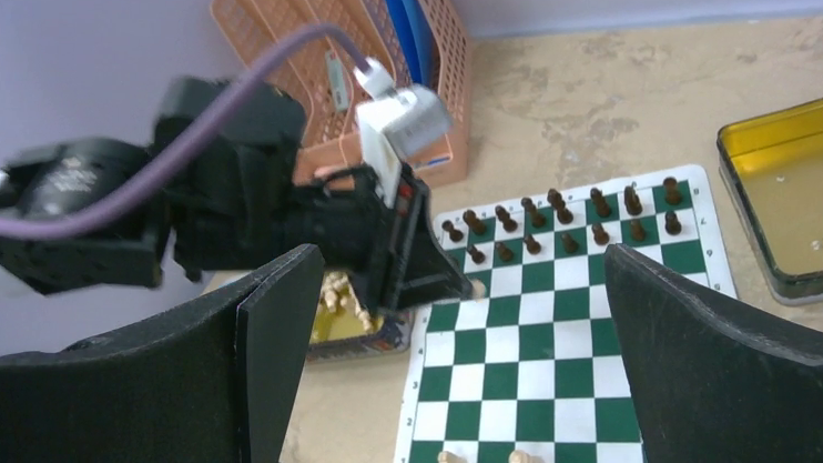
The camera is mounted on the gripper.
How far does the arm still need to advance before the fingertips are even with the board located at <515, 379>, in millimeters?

79

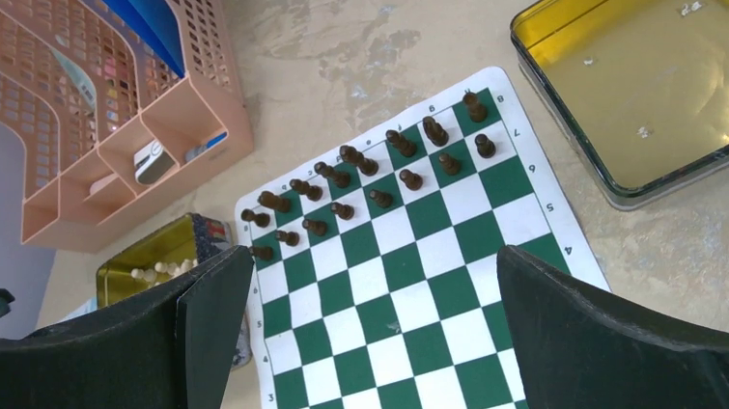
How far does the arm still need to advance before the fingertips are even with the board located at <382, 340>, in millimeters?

62

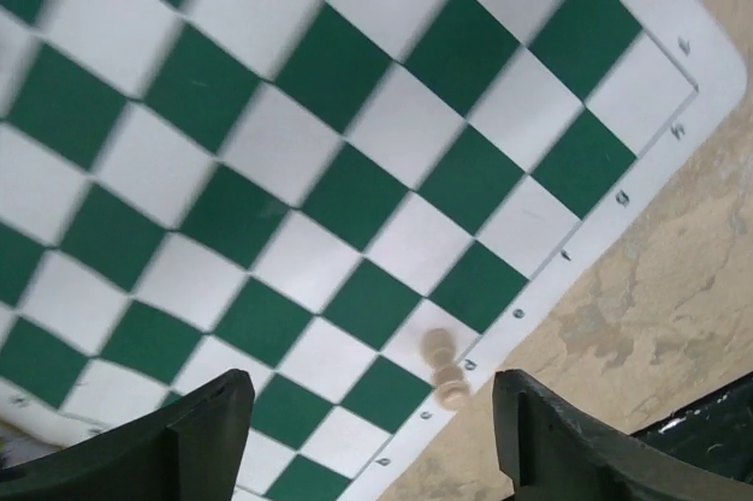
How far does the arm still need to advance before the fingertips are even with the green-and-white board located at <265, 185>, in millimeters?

100

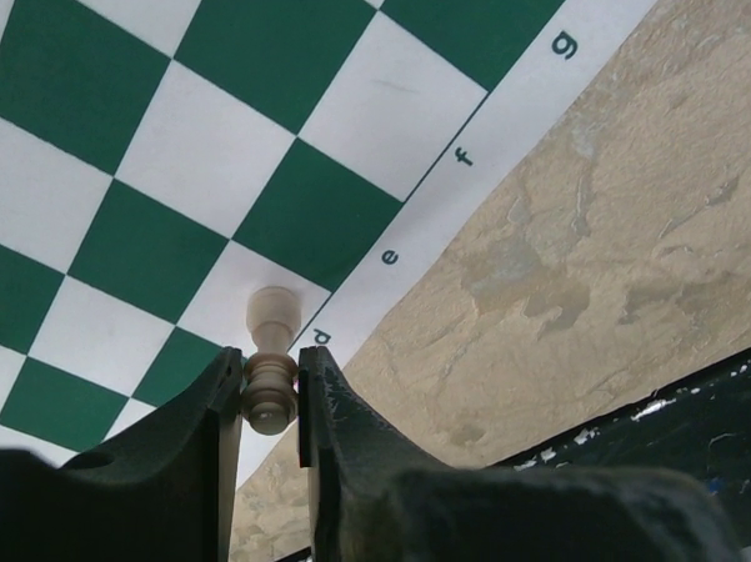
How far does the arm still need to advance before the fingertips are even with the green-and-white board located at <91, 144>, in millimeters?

39

